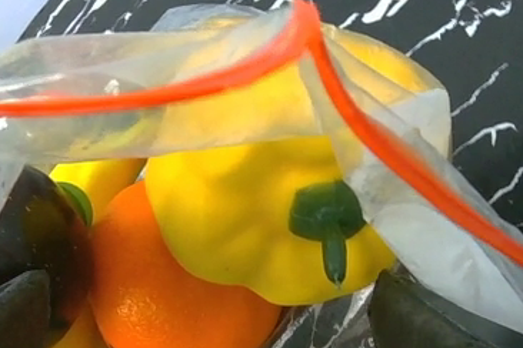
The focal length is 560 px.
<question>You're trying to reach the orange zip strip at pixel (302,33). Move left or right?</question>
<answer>Right, I think.</answer>
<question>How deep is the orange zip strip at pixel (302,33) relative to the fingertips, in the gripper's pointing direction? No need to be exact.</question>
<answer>2cm along the approach axis.</answer>
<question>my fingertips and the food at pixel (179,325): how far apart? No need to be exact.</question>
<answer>Something like 3cm.</answer>
